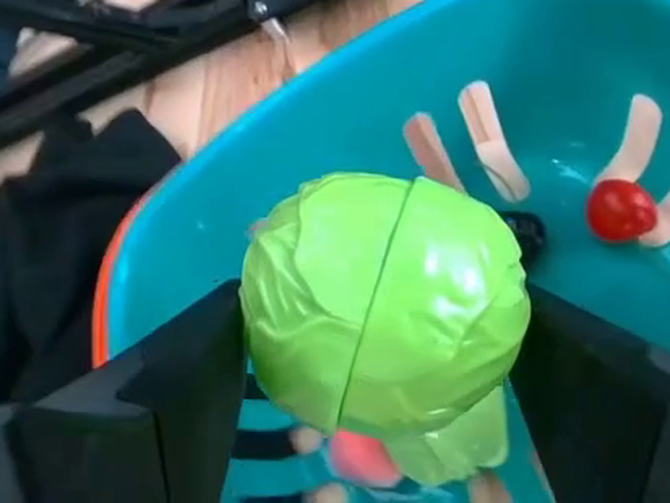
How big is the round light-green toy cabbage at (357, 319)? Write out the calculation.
True size ≈ 4.8 cm
Edge pixels: (240, 300), (520, 347)
Apparent size = sqrt((520 - 240)^2 + (347 - 300)^2) = 284 px
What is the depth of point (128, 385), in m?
0.064
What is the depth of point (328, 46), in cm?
35.5
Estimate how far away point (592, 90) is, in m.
0.209
